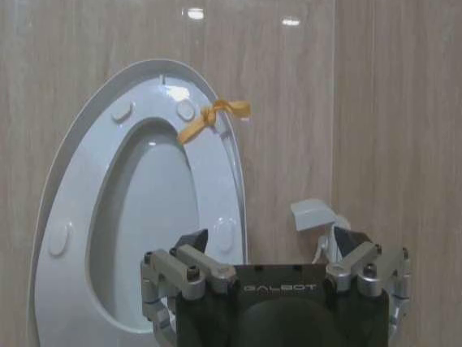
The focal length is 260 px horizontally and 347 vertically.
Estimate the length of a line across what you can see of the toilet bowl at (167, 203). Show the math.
Physical size ≈ 36.0 cm
Opposite edges: (41, 203), (243, 203)
Size in pixels = 243 - 41 = 202 px
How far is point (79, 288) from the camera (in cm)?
45.1
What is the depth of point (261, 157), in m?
0.828
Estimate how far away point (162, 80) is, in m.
0.544
